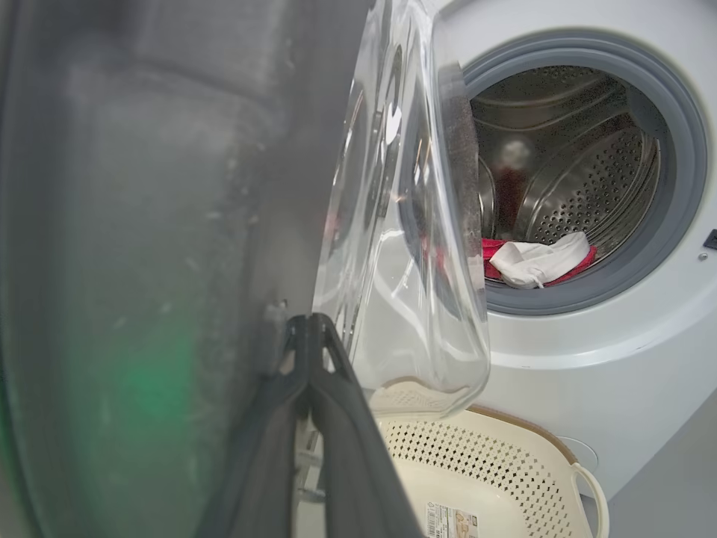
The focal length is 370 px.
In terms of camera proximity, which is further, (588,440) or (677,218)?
(588,440)

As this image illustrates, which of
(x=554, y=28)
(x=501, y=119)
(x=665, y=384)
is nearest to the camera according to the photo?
(x=554, y=28)

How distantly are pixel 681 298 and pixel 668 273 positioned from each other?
3.6 centimetres

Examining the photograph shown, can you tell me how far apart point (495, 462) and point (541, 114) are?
58.1cm

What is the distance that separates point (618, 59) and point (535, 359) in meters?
0.37

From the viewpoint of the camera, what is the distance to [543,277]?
0.54m

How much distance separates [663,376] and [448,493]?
0.34 m

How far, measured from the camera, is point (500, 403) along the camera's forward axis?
1.859 ft

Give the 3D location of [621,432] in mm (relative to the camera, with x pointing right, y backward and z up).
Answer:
(360, -530, -225)

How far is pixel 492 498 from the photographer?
589 mm

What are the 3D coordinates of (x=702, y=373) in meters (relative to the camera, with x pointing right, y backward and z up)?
(0.412, -0.463, -0.126)

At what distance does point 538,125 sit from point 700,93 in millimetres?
311

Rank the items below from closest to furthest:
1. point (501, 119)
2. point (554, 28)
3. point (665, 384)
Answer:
point (554, 28)
point (665, 384)
point (501, 119)

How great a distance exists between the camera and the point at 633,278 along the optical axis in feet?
1.49

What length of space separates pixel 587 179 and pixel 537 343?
0.37 meters

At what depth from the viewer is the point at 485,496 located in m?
0.59

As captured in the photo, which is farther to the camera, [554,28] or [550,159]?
[550,159]

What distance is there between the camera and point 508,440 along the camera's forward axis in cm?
57.3

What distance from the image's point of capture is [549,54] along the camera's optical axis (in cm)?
37.4

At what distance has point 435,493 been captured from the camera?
57.7 cm

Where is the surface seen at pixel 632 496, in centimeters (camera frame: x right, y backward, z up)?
(44.3, -61.9, -36.9)

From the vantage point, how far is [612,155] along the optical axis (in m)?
0.67

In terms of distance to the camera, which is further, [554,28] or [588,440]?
[588,440]
